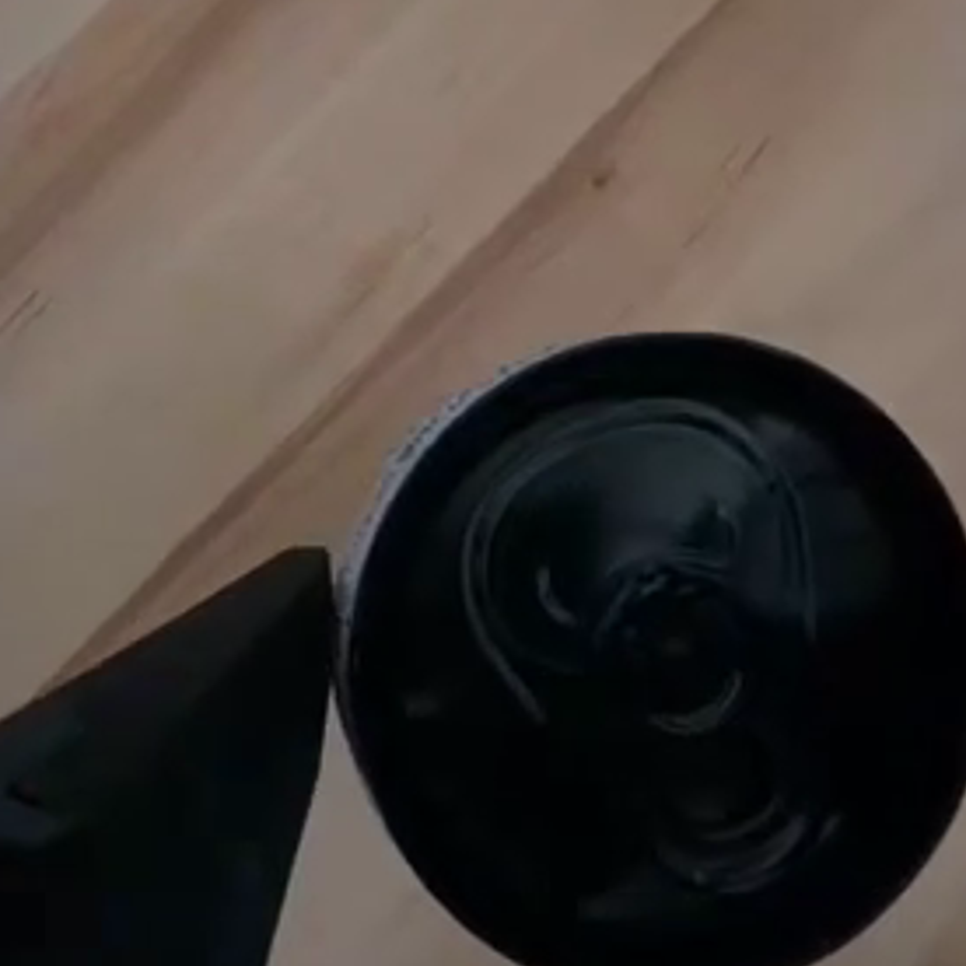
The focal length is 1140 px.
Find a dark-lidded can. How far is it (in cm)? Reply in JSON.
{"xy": [656, 575], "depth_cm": 9.6}
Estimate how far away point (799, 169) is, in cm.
26.0
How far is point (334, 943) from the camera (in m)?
0.233
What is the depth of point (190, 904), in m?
0.072
